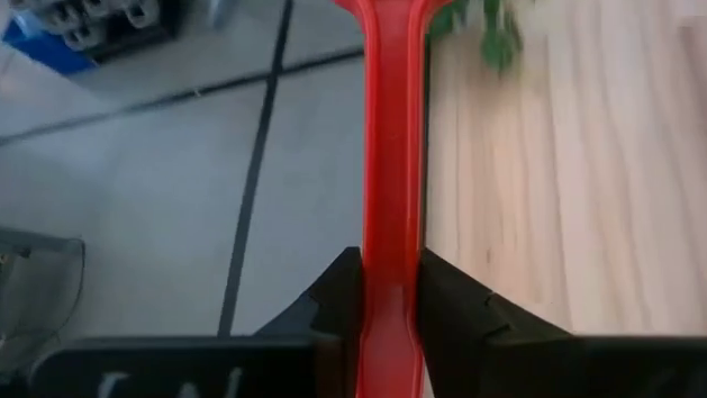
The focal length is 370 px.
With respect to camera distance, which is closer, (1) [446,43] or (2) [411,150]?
(2) [411,150]

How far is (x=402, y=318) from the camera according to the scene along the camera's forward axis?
0.320 ft

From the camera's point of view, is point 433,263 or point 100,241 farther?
point 100,241

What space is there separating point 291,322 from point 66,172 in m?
3.051

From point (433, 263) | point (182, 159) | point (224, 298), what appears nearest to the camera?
point (433, 263)

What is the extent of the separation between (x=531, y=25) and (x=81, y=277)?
241.3cm

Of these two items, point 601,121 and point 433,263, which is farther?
point 601,121

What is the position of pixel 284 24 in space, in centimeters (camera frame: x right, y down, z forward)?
(-38.0, -96.7, 201.9)

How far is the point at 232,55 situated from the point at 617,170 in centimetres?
218.0

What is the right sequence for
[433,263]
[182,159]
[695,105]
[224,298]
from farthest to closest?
[182,159], [224,298], [695,105], [433,263]

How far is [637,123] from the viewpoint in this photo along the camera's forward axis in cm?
34.4

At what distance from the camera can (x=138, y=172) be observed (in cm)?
211.0

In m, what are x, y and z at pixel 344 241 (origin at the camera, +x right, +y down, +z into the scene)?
(-0.034, 0.162, 1.394)

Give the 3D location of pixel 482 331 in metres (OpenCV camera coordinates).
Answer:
(0.022, 0.022, 0.061)

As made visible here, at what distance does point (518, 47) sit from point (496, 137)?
0.104m

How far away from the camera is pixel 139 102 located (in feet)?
7.753

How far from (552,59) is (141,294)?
195.3 cm

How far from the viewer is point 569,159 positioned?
1.178ft

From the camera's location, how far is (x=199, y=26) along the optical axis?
93.70 inches

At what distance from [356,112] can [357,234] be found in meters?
0.548

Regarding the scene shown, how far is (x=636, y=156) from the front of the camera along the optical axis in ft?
1.098

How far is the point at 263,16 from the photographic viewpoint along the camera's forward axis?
6.991 feet

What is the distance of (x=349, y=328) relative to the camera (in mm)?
66
